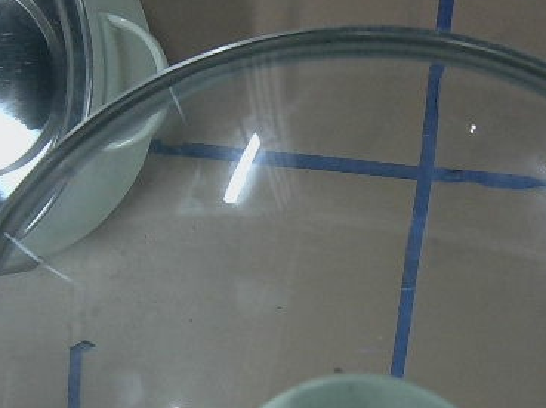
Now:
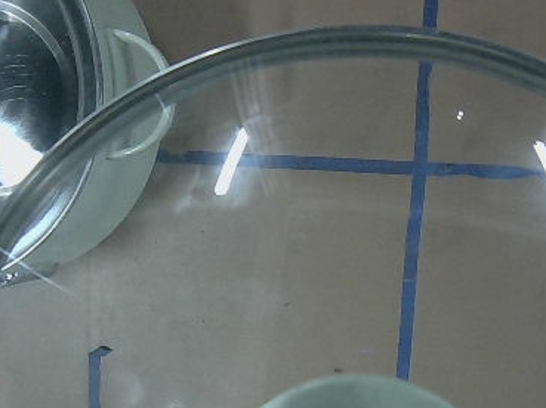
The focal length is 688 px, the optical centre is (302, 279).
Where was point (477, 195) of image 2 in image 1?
[483, 205]
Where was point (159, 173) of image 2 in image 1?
[151, 164]
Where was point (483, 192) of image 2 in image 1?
[490, 202]
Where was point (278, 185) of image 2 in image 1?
[279, 183]
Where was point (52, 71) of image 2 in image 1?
[42, 52]
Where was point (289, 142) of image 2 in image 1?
[289, 139]
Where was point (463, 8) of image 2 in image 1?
[480, 6]
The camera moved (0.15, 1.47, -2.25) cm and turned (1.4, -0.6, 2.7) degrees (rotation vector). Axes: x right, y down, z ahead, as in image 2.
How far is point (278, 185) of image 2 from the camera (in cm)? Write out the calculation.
In image 1: (279, 183)
Lens distortion: small
Without the rotation = (279, 183) rotated by (-1.4, 0.6, -2.7) degrees = (282, 201)
Parallax in y = 201 - 185 = 16 px
Pixels from centre = 201 - 279 = -78 px
Depth = (focal length * move down - pixels from centre * move ahead) / parallax = (688 * 1.47 - (-78) * (-2.25)) / 16 = (1011.36 - 175.5) / 16 = 835.86 / 16 = 52.2 cm
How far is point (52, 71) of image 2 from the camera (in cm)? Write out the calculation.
In image 1: (42, 52)
Lens distortion: small
Without the rotation = (42, 52) rotated by (-1.4, 0.6, -2.7) degrees = (42, 83)
Parallax in y = 83 - 71 = 12 px
Pixels from centre = 83 - 279 = -196 px
Depth = (focal length * move down - pixels from centre * move ahead) / parallax = (688 * 1.47 - (-196) * (-2.25)) / 12 = (1011.36 - 441) / 12 = 570.36 / 12 = 47.5 cm
